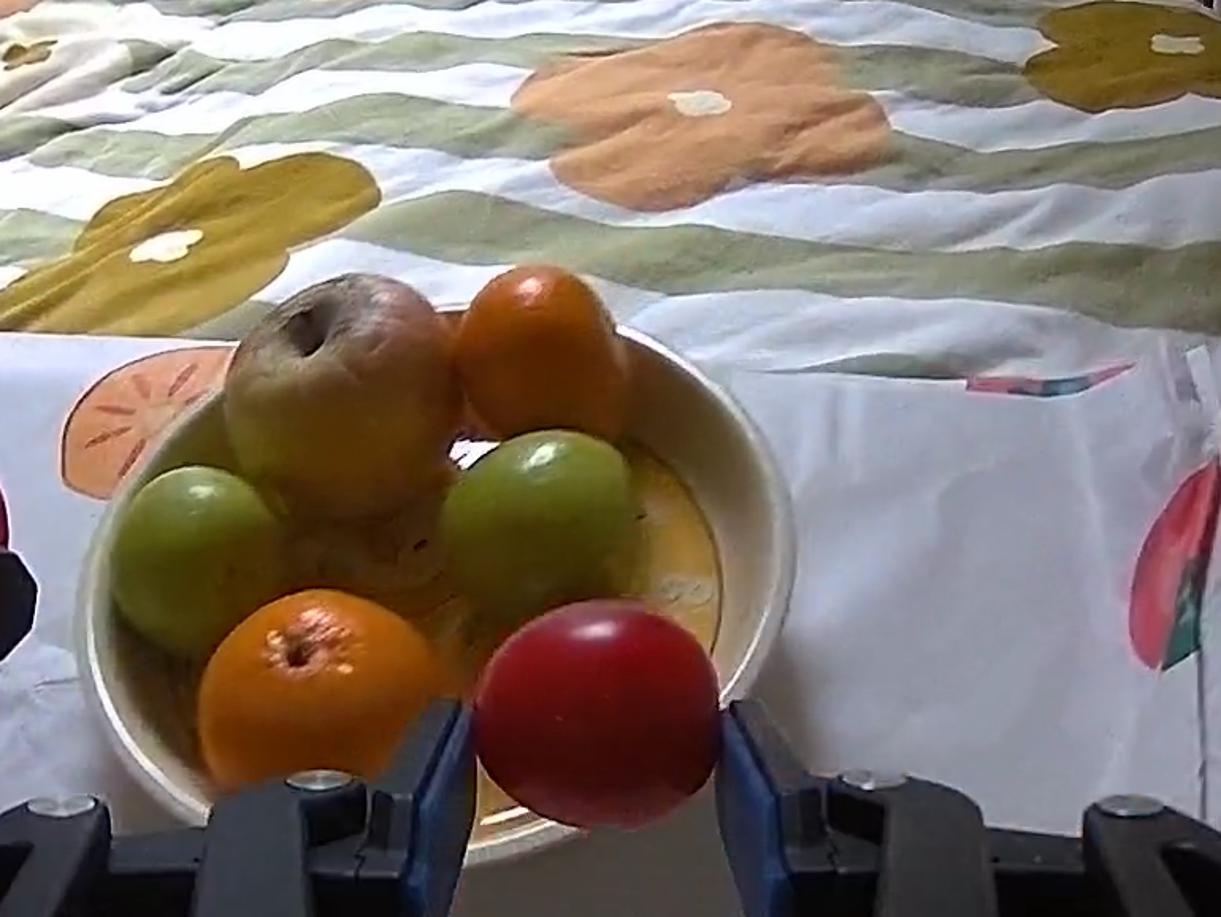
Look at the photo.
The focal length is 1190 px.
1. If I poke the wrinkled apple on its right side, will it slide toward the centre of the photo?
No.
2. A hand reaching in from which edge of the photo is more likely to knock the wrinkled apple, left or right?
Left.
